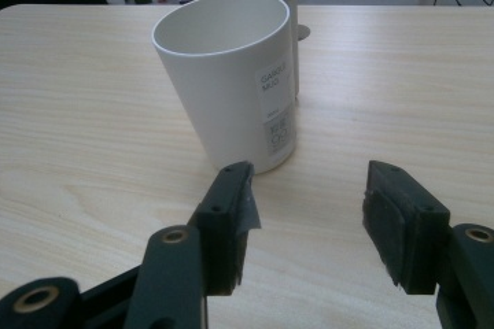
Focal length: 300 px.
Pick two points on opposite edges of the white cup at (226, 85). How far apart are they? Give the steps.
Real size ≈ 6.7 cm
Edge pixels: (176, 87), (294, 84)
Apparent size = √((294 - 176)² + (87 - 84)²) = 118 px
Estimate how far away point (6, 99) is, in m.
0.322
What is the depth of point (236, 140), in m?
0.184
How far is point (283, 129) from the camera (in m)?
0.192
